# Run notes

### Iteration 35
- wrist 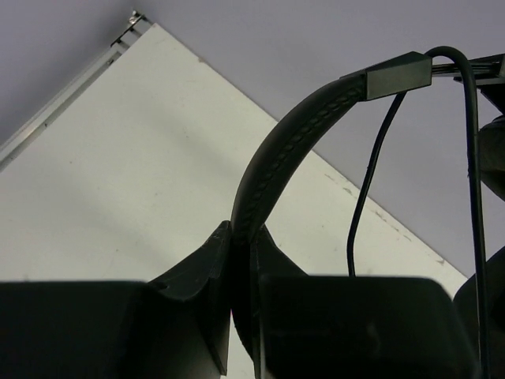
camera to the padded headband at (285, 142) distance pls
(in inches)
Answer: 4.4
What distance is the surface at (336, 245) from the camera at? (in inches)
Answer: 20.2
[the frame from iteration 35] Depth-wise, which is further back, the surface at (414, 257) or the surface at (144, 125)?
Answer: surface at (414, 257)
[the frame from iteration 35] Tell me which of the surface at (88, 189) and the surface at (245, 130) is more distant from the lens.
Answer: surface at (245, 130)

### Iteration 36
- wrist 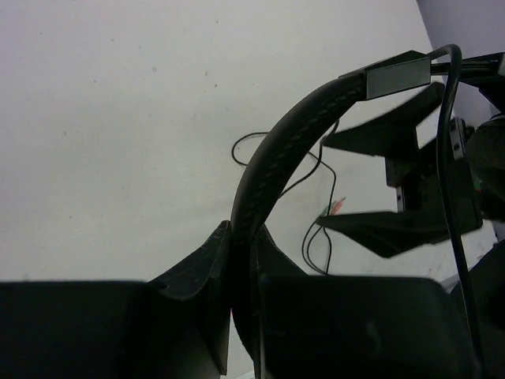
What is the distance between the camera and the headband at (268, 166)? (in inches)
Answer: 4.4
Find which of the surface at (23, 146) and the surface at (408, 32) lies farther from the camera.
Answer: surface at (408, 32)
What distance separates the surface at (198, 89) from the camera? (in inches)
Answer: 21.5
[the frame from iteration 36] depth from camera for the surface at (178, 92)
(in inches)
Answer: 21.1

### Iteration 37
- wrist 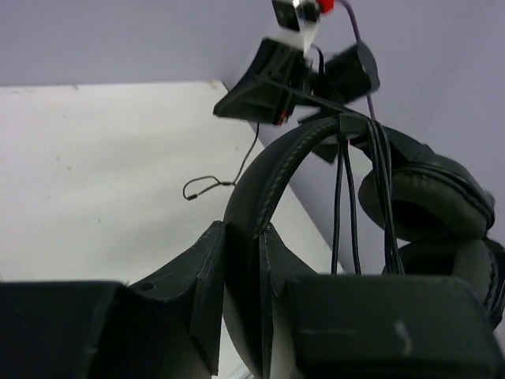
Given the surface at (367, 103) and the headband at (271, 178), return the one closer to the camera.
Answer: headband at (271, 178)
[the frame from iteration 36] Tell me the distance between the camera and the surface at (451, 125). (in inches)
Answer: 10.4
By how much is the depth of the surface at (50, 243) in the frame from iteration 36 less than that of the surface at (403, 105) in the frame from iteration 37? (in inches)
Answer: 9.6

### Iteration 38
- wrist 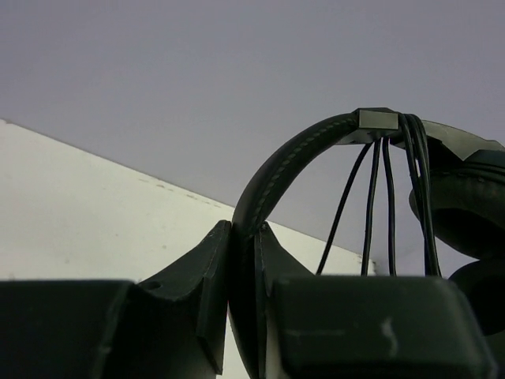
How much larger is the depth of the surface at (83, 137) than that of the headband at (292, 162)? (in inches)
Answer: 20.3
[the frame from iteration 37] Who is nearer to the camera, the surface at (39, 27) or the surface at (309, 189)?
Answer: surface at (39, 27)
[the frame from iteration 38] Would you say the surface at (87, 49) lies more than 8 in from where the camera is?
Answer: Yes
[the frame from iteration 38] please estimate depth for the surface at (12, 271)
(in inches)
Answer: 19.9
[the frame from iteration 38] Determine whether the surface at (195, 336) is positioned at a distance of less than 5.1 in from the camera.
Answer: Yes
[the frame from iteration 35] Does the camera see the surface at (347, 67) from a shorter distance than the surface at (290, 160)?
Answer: No
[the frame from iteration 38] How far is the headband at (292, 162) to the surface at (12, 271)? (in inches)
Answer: 22.8
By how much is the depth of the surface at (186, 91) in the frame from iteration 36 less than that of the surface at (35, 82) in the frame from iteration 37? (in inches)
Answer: 3.5
